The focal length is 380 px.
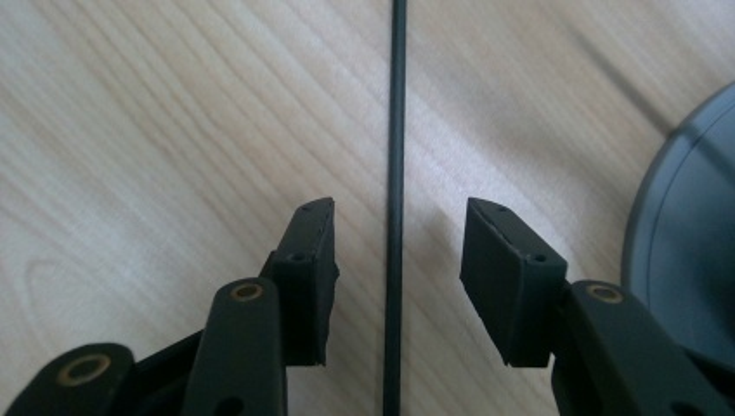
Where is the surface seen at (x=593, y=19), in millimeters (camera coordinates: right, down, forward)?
(77, -64, 127)

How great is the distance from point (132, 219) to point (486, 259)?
0.11 metres

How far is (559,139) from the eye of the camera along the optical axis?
12.5 cm

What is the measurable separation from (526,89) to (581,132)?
2.3cm

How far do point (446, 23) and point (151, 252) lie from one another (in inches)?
4.91

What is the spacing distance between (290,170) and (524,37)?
9.1 centimetres

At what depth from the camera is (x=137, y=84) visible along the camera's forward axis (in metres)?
0.13

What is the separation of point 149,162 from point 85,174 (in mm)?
22

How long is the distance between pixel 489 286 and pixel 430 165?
0.05 m

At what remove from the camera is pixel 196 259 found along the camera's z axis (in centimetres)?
12.3

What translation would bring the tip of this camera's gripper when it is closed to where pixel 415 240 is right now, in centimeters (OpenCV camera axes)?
(0.7, 0.4, 1.1)

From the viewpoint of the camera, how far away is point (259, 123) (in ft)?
0.41

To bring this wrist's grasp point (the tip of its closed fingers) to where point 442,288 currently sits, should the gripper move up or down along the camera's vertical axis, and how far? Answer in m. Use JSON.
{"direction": "down", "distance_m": 0.020}

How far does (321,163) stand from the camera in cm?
12.5

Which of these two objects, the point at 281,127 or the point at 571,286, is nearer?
the point at 571,286

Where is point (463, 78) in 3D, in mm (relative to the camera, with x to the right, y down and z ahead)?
(32, -43, 126)

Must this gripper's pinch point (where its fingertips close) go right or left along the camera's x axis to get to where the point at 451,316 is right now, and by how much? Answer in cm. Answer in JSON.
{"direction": "right", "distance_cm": 1.9}

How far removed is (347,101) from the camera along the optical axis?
126 millimetres

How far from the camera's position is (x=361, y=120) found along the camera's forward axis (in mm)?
126

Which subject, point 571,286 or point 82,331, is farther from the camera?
point 82,331

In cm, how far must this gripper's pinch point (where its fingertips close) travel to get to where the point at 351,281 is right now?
2.5

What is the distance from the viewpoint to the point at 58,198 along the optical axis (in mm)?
125

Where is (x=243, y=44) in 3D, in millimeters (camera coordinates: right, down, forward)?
(-42, -55, 127)

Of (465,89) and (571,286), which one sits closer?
(571,286)

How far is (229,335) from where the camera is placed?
5.8 centimetres
